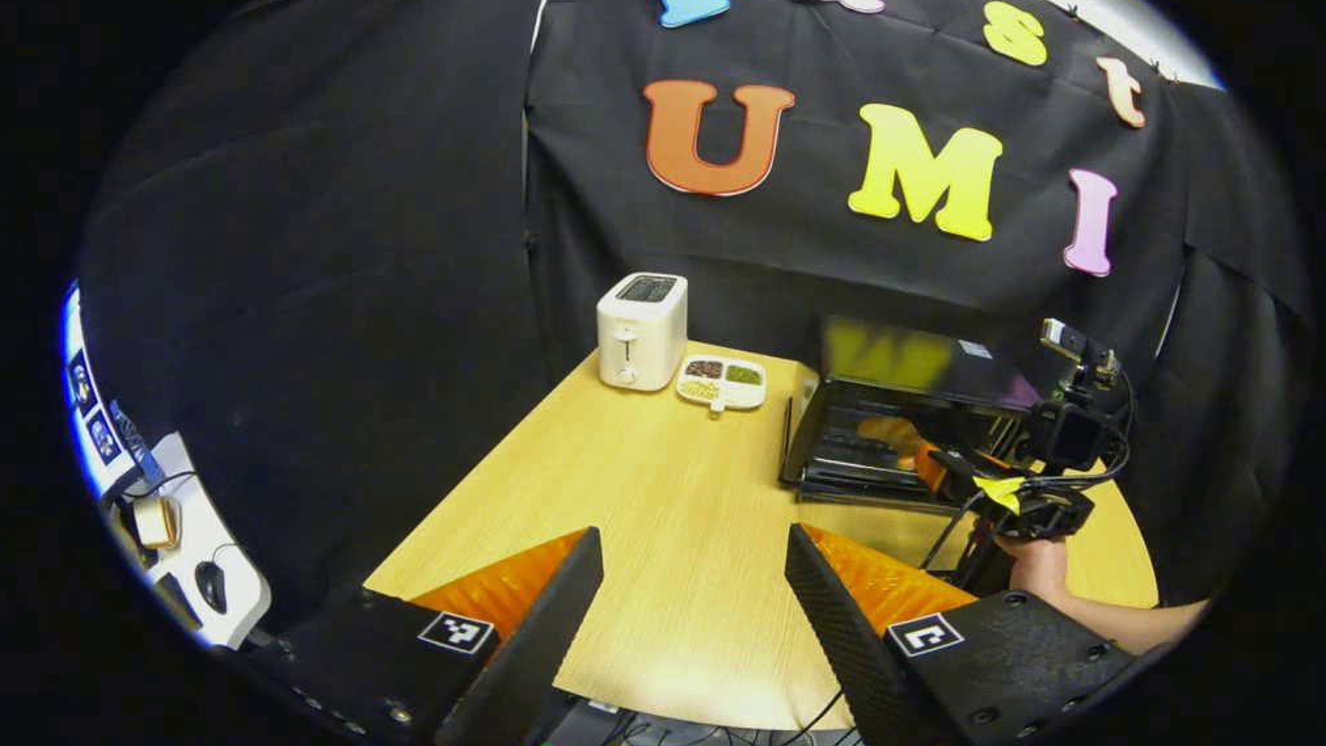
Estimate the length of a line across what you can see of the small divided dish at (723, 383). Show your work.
True size ≈ 14.5 cm
Opposite edges: (676, 379), (764, 389)
Size in pixels = √((764 - 676)² + (389 - 379)²) = 89 px
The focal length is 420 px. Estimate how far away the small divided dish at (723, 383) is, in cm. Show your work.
Distance from the camera = focal length × true size / size in pixels = 420 × 14.5 / 89 = 68.4 cm
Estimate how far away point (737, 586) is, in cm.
37.1
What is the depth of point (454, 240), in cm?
67.4
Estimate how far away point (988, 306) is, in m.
0.78
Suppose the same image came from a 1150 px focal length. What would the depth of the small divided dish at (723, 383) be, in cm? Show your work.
Distance from the camera = focal length × true size / size in pixels = 1150 × 14.5 / 89 = 187.4 cm
